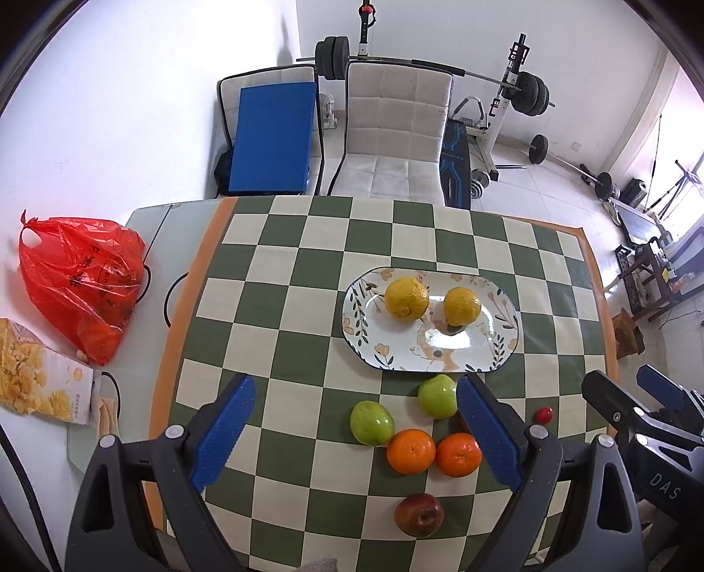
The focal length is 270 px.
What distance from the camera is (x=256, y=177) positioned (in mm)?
840

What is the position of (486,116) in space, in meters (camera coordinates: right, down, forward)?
(1.010, -1.392, 1.526)

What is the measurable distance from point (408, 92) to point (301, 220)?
2.402 feet

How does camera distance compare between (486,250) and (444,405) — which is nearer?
(444,405)

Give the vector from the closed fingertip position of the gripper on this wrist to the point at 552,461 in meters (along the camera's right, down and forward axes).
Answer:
(0.058, 0.012, -0.079)

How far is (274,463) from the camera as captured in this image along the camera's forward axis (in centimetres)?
31.0

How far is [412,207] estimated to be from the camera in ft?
1.62

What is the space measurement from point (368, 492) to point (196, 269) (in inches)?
18.25

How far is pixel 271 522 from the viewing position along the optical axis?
0.27 metres

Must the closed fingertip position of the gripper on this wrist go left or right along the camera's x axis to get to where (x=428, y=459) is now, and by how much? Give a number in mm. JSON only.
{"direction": "right", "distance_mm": 91}

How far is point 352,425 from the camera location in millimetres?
305

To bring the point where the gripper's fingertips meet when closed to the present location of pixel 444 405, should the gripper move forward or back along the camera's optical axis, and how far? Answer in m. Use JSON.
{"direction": "forward", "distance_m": 0.171}

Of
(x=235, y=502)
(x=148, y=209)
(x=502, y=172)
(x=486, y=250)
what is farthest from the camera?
(x=502, y=172)

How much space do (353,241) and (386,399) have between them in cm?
26.3

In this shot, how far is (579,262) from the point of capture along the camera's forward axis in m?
0.45

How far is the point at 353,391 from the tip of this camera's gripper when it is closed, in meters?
0.24

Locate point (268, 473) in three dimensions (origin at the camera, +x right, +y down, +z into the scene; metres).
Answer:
(-0.118, 0.240, 0.303)

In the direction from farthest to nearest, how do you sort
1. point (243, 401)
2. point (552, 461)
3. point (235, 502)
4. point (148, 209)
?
1. point (148, 209)
2. point (235, 502)
3. point (243, 401)
4. point (552, 461)

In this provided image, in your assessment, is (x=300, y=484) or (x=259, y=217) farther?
(x=259, y=217)

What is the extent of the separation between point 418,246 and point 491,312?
169mm

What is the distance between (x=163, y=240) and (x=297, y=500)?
55.6cm

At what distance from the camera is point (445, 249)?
45.4 cm

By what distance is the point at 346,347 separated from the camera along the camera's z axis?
0.38 meters

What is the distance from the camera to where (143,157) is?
1.655ft

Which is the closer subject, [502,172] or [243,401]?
[243,401]

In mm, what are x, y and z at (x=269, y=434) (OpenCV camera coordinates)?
(-117, 187, 327)

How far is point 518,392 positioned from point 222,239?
58.3cm
